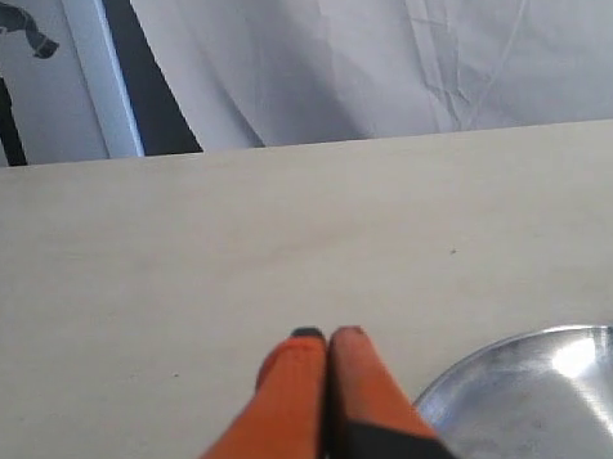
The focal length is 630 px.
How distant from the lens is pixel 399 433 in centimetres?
8.1

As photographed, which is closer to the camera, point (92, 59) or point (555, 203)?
point (555, 203)

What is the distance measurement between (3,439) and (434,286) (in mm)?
275

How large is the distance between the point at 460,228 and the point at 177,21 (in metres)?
0.45

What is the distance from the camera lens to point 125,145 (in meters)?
0.94

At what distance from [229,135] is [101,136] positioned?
0.764ft

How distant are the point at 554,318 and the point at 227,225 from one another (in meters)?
0.27

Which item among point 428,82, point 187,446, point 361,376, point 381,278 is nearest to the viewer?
point 361,376

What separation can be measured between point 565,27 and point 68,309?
0.59 meters

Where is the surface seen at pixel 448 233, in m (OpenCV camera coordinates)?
(0.109, 0.003, 0.483)

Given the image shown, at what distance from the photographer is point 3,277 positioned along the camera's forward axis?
1.668 ft

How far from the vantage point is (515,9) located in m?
0.69

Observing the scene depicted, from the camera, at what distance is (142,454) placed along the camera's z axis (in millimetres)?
346

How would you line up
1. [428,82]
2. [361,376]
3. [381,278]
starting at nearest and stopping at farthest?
[361,376], [381,278], [428,82]

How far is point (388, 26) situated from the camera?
2.317 feet

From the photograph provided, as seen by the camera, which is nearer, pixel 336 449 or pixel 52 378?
pixel 336 449

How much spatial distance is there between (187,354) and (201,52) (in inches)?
18.32

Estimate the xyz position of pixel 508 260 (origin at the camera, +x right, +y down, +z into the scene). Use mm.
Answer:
(142, 22, 444)

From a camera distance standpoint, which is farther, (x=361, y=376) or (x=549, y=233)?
(x=549, y=233)

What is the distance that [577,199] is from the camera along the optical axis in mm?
504

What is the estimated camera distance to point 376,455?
0.08m

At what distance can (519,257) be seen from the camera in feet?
1.46

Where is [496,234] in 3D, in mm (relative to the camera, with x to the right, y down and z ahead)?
(143, 4, 474)
